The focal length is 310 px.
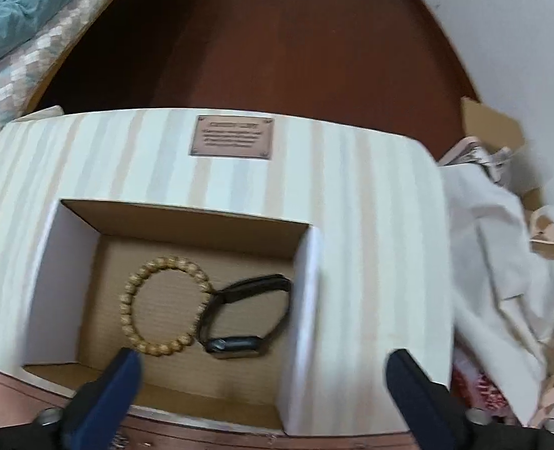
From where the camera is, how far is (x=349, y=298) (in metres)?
0.235

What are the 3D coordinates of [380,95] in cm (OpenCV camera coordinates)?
(34.8, -44.6, 94.3)

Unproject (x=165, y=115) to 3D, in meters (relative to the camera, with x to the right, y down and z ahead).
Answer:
(-0.114, -0.116, 0.293)

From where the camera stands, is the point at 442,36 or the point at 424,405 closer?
the point at 424,405

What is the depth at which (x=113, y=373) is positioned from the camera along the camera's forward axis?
0.078 metres

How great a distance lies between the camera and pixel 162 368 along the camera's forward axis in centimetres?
20.3

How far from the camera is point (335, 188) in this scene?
0.888ft

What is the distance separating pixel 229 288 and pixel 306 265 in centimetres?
7.0

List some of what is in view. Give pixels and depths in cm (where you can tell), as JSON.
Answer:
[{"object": "brown label plate", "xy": [232, 137], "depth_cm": 28.4}, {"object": "black watch", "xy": [247, 318], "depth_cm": 22.3}, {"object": "open cardboard box", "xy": [310, 275], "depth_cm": 16.6}, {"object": "wooden bead bracelet", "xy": [159, 308]}]

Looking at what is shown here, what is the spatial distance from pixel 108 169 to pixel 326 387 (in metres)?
0.276

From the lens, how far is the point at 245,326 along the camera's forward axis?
220 millimetres

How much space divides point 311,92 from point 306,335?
35.55 inches

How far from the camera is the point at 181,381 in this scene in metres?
0.201

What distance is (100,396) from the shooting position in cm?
6.7

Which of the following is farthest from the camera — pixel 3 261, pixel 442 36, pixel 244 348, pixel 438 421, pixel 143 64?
pixel 442 36

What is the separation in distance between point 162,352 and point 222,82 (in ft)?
2.952

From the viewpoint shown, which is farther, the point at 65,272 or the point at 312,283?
the point at 65,272

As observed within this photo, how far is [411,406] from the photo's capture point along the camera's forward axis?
0.078 meters
